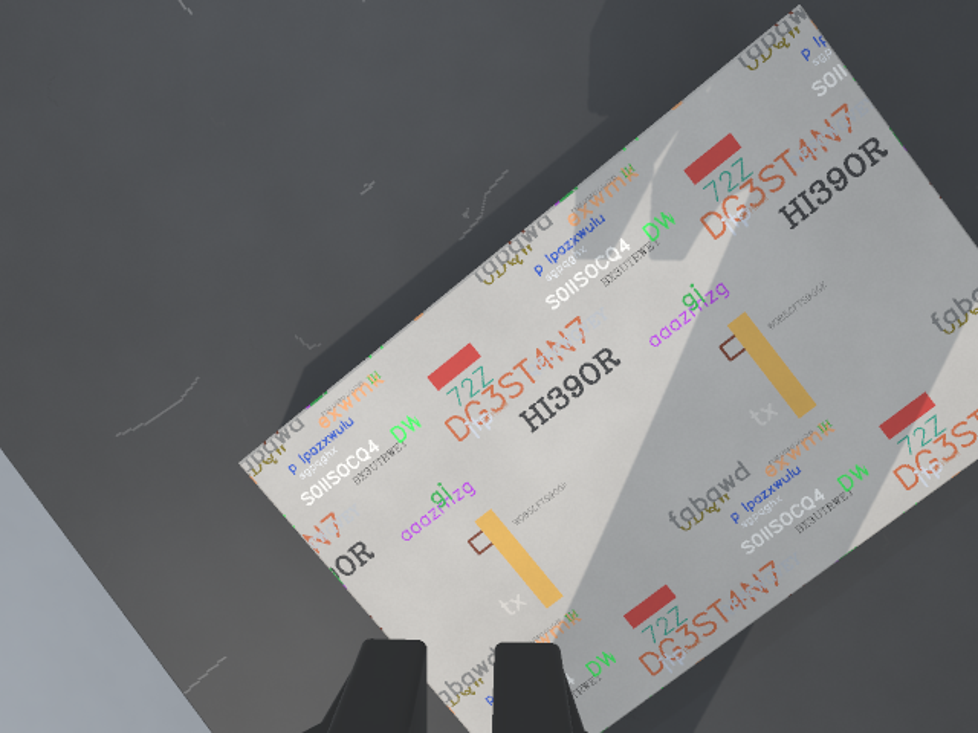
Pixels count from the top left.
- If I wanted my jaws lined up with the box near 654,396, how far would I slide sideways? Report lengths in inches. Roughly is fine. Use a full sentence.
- Taken left-right from the claw, the box near 654,396 is located 2 in to the right.
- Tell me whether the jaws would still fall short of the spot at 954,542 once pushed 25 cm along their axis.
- No
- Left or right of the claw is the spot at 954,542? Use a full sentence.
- Measured against the claw, the spot at 954,542 lies right.
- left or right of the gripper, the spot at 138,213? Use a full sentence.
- The spot at 138,213 is positioned to the gripper's left.
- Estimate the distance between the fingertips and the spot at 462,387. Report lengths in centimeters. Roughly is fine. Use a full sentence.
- Measured from the fingertips, the spot at 462,387 is 11 cm away.
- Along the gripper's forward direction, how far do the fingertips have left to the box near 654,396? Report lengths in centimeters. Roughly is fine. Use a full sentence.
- Measured along the approach axis, the fingertips are short of the box near 654,396 by 10 cm.
